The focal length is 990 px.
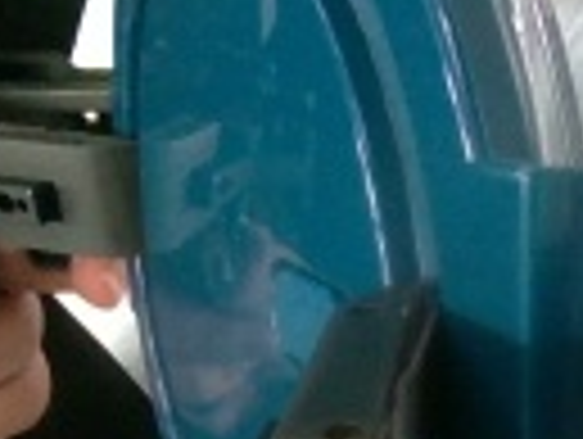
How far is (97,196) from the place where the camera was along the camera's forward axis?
22.5cm

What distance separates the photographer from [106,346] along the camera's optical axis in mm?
462

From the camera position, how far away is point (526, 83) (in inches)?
3.65

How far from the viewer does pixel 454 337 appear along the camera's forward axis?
9.1 centimetres

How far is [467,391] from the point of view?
0.089 m

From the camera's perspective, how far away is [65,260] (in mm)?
284

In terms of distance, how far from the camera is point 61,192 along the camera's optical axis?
0.746 feet

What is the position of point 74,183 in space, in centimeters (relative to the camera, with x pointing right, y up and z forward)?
(-4.5, 0.7, 22.5)

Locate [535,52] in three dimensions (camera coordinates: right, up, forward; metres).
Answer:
(0.024, 0.016, 0.095)

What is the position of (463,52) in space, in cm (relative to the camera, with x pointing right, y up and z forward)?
(1.6, 1.5, 9.1)

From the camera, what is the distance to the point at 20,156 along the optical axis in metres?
0.227

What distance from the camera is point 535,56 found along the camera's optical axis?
0.095 metres
